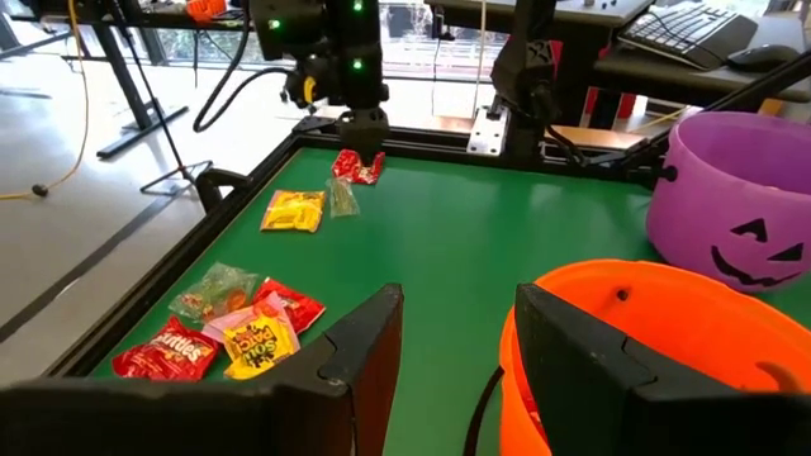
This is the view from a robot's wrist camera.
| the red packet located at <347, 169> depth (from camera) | 610 millimetres |
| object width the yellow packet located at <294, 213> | 72 millimetres |
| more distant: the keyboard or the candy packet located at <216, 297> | the keyboard |
